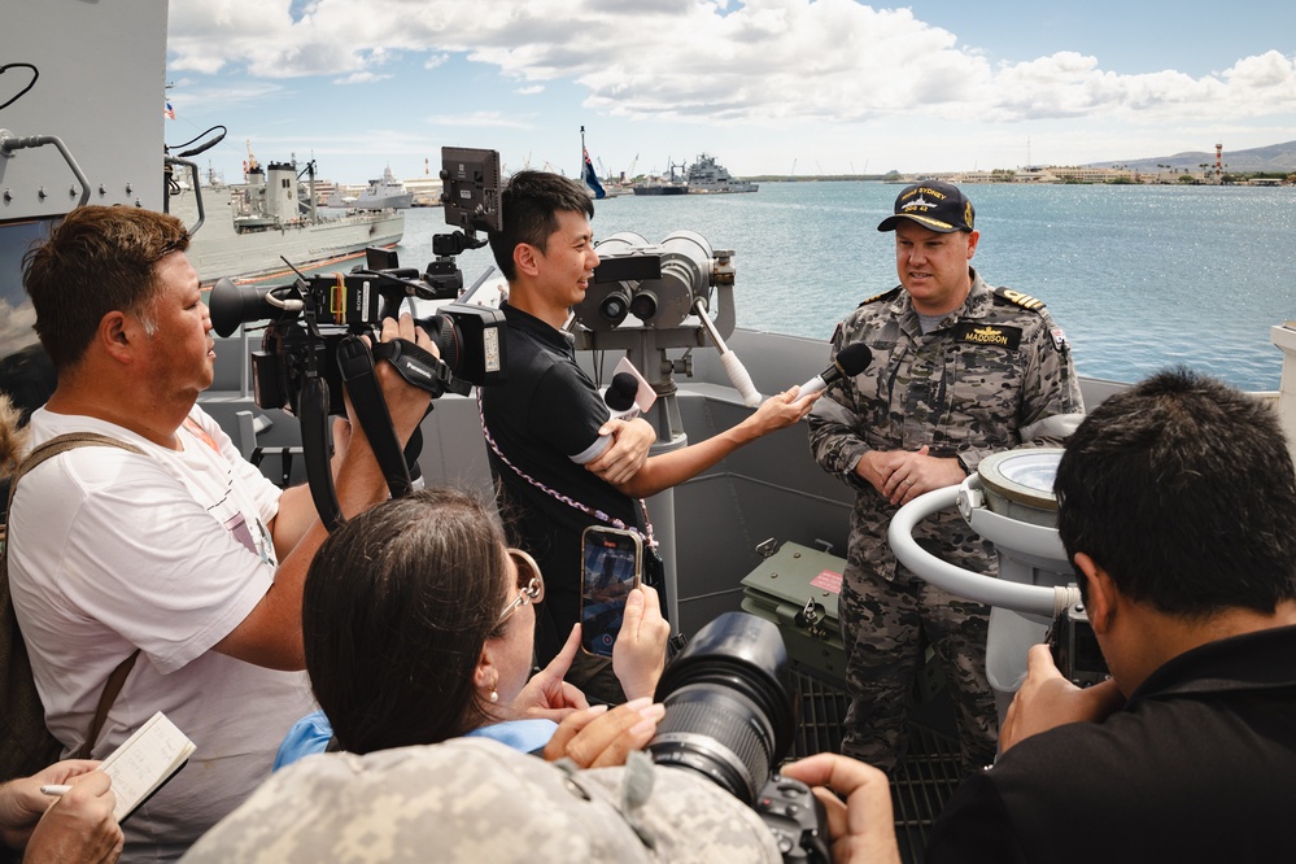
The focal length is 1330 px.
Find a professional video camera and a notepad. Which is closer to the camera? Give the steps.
Professional video camera: pixel (357, 312), depth ≈ 170.1 cm
Notepad: pixel (145, 763), depth ≈ 144.0 cm
Comparison: 144.0 < 170.1
Closer to the camera: notepad
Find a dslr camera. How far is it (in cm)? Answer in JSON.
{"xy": [740, 727], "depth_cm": 112.2}
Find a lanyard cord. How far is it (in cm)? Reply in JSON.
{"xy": [562, 496], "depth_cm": 213.8}
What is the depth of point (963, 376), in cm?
231.5
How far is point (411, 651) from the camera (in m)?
1.20
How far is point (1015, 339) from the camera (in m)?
2.29
